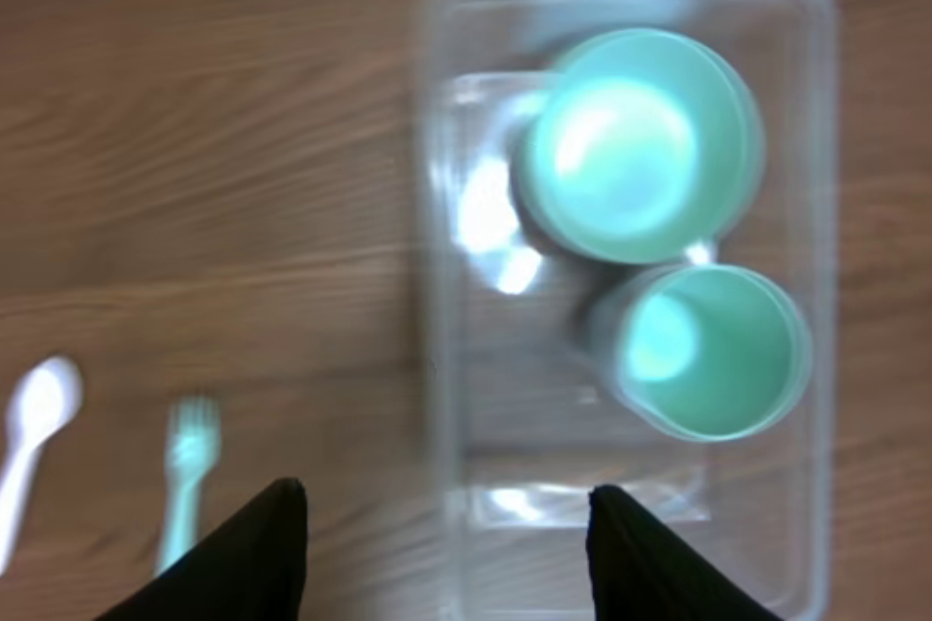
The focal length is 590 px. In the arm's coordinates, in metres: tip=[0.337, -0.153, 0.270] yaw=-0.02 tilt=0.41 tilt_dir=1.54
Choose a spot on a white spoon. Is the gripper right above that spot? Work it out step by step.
White spoon: at (45, 397)
Spot straight below the gripper: (448, 332)
Error right in the picture ≈ -0.257 m
Error up in the picture ≈ -0.046 m
Picture right, in the arm's axes = (cos(yaw), sin(yaw)) = (cos(-0.02), sin(-0.02)) = (1.000, -0.020)
Picture up, in the arm's axes = (-sin(yaw), cos(yaw)) = (0.020, 1.000)
Move = error right × picture right + error up × picture up = -0.257 × (1.000, -0.020) + (-0.046) × (0.020, 1.000) = (-0.258, -0.041) m
New position = tip + move = (0.337, -0.153) + (-0.258, -0.041) = (0.079, -0.194) m
Length of the move = √((-0.258)² + (-0.041)²) = 0.261 m
Lined up (within 0.02 m)? 0.261 ≥ 0.02, so no
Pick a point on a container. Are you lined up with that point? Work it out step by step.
Container: at (536, 438)
Spot straight below the gripper: (448, 332)
Error right in the picture ≈ 0.057 m
Error up in the picture ≈ -0.069 m
Picture right, in the arm's axes = (cos(yaw), sin(yaw)) = (cos(-0.02), sin(-0.02)) = (1.000, -0.020)
Picture up, in the arm's axes = (-sin(yaw), cos(yaw)) = (0.020, 1.000)
Move = error right × picture right + error up × picture up = 0.057 × (1.000, -0.020) + (-0.069) × (0.020, 1.000) = (0.056, -0.070) m
New position = tip + move = (0.337, -0.153) + (0.056, -0.070) = (0.393, -0.223) m
Length of the move = √(0.056² + (-0.070)²) = 0.090 m
Lined up (within 0.02 m)? 0.090 ≥ 0.02, so no
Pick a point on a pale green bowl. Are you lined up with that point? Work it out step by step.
Pale green bowl: at (643, 153)
Spot straight below the gripper: (448, 332)
Error right in the picture ≈ 0.115 m
Error up in the picture ≈ 0.110 m
Picture right, in the arm's axes = (cos(yaw), sin(yaw)) = (cos(-0.02), sin(-0.02)) = (1.000, -0.020)
Picture up, in the arm's axes = (-sin(yaw), cos(yaw)) = (0.020, 1.000)
Move = error right × picture right + error up × picture up = 0.115 × (1.000, -0.020) + 0.110 × (0.020, 1.000) = (0.117, 0.108) m
New position = tip + move = (0.337, -0.153) + (0.117, 0.108) = (0.454, -0.045) m
Length of the move = √(0.117² + 0.108²) = 0.159 m
Lined up (within 0.02 m)? 0.159 ≥ 0.02, so no
